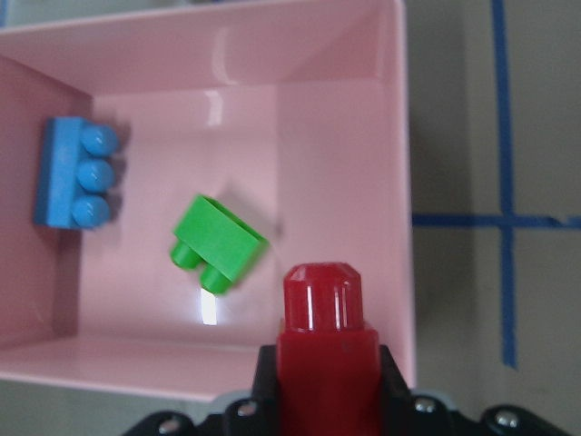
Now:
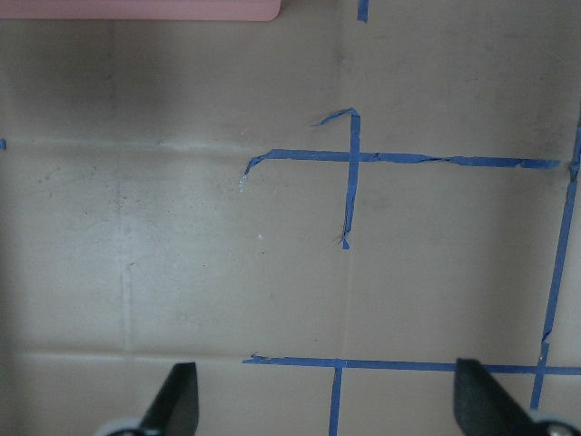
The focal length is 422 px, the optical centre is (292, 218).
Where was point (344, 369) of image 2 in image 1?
out of view
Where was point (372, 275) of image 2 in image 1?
out of view
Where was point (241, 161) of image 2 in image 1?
out of view
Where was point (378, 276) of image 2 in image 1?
out of view
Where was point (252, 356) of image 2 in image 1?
out of view
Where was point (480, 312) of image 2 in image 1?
out of view
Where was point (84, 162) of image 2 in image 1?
out of view
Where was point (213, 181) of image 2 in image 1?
out of view
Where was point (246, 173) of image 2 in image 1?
out of view
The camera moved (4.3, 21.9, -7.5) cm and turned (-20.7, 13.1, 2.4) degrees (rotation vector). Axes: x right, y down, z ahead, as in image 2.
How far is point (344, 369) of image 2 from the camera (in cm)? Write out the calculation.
Same point in image 1: out of view, so can't triangulate
Estimated depth ≈ 50.0 cm
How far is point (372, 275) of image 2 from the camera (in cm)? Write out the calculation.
Same point in image 1: out of view, so can't triangulate
Estimated depth ≈ 47.6 cm
